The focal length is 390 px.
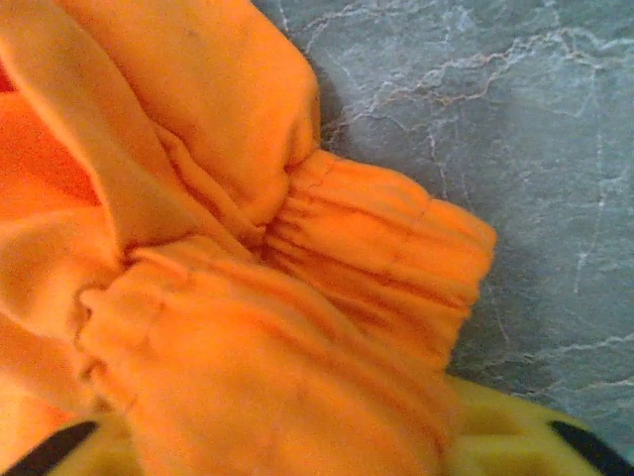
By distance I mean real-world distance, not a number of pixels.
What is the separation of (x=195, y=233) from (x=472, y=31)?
0.212 feet

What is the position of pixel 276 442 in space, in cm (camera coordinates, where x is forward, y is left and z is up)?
(5.3, 0.6, -2.9)

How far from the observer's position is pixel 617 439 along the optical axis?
0.084 m

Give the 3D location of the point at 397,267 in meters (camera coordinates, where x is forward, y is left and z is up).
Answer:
(0.074, -0.015, -0.006)

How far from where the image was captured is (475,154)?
0.078 metres

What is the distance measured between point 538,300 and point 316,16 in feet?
0.248

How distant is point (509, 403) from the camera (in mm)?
70

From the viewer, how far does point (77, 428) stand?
6.2cm

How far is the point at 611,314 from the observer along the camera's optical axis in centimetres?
7.8

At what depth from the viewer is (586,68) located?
0.070m

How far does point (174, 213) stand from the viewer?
6.9 cm

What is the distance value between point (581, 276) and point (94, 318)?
91mm

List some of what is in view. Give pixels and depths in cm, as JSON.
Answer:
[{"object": "gathered waistband", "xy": [376, 248], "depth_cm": 7.6}]

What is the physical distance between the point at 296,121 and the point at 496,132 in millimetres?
40

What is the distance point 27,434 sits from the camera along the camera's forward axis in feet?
0.287

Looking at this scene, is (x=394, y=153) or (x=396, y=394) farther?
(x=394, y=153)
